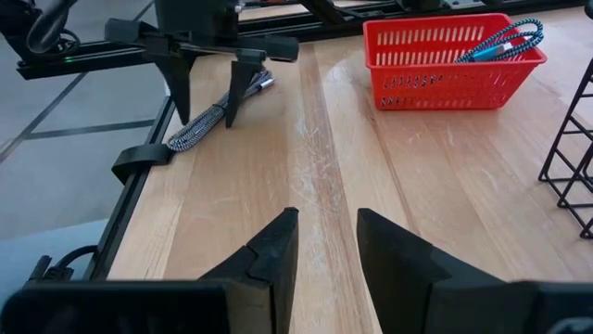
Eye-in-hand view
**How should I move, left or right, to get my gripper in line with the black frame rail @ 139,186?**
Left.

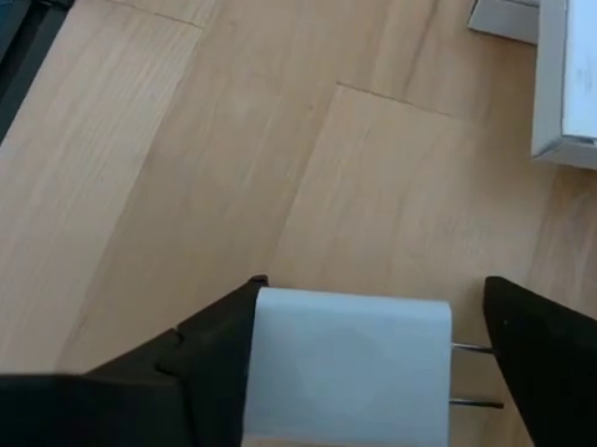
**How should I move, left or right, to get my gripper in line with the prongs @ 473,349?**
Right.

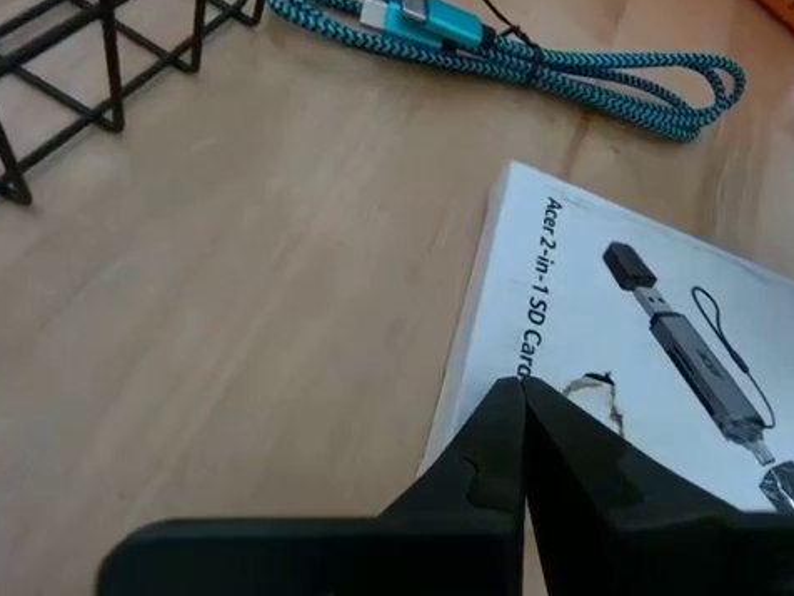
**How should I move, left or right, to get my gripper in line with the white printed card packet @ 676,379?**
Right.

